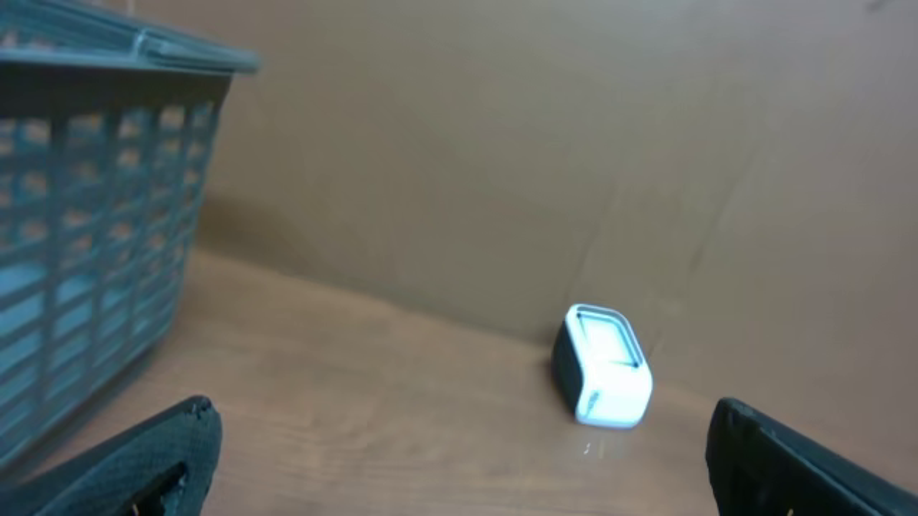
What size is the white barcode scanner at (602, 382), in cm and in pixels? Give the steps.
True span ≈ 14.2 cm
Edges: (602, 308), (602, 426)
Span in pixels = 426 - 308 = 118 px
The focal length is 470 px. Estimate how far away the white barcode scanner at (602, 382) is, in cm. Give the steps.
Distance = focal length * true span / span in pixels = 470 * 14.2 / 118 = 56.6 cm
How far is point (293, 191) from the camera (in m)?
0.623
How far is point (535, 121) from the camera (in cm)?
57.1
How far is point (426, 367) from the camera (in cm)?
53.7
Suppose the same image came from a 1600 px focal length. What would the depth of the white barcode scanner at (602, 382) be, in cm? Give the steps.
Distance = focal length * true span / span in pixels = 1600 * 14.2 / 118 = 192.5 cm
